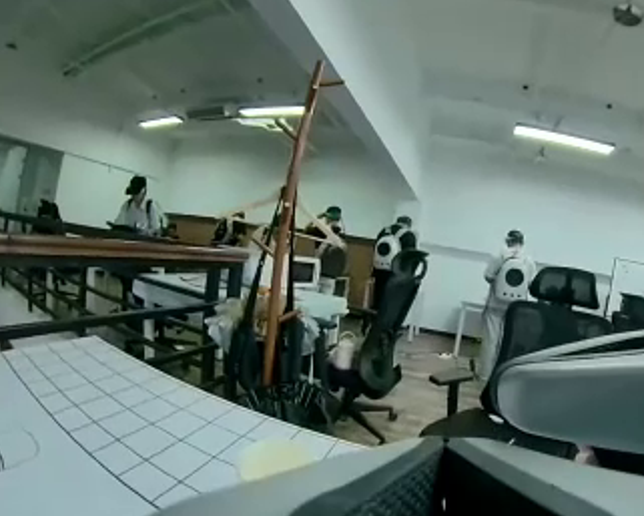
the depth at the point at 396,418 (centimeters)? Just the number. 181
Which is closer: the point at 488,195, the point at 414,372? point at 414,372
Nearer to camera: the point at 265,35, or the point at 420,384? point at 420,384
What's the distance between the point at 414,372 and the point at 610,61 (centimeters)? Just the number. 378
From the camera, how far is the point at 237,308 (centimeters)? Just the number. 113
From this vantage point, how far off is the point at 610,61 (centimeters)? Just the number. 181
